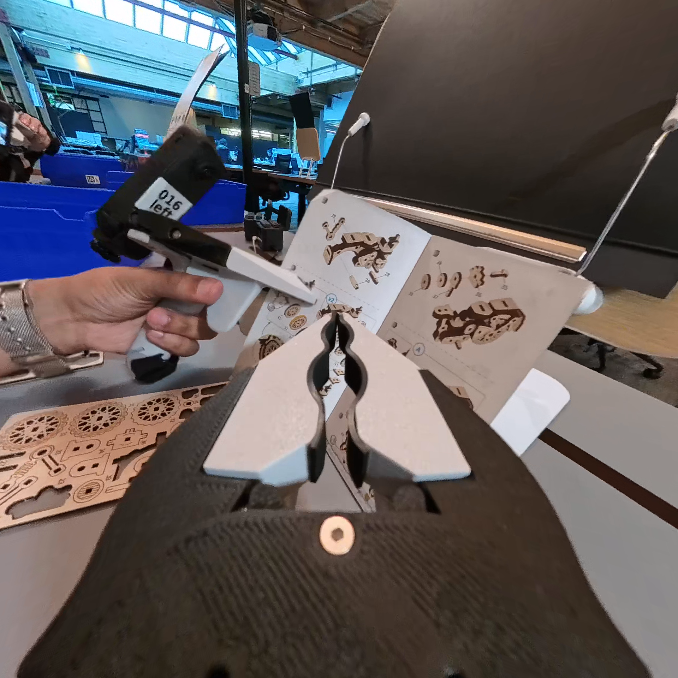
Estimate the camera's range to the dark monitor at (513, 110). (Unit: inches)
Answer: 6.8 inches
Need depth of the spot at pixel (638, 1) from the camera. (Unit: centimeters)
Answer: 14.0 centimeters
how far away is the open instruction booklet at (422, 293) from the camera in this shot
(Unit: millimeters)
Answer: 178 millimeters
